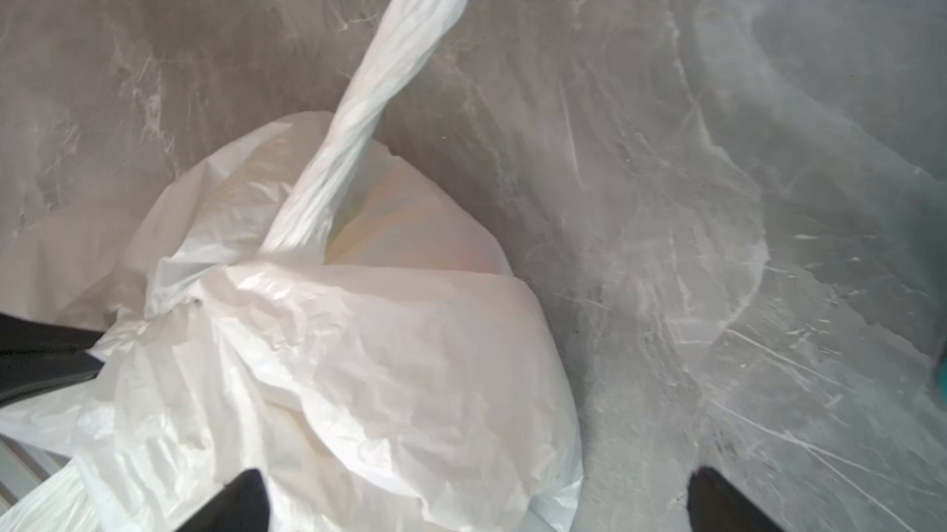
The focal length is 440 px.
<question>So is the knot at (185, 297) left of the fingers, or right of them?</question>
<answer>Left.</answer>
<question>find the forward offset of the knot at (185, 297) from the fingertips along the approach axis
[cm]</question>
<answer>6.9 cm.</answer>
